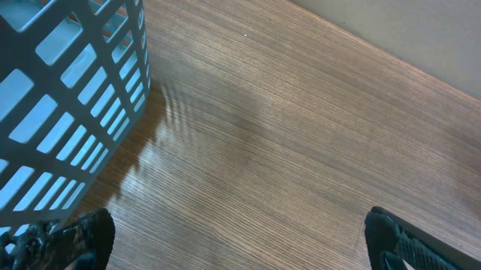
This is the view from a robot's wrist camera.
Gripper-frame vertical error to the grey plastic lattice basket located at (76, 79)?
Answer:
39 millimeters up.
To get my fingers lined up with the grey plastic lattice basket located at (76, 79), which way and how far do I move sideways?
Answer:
98 millimeters left.
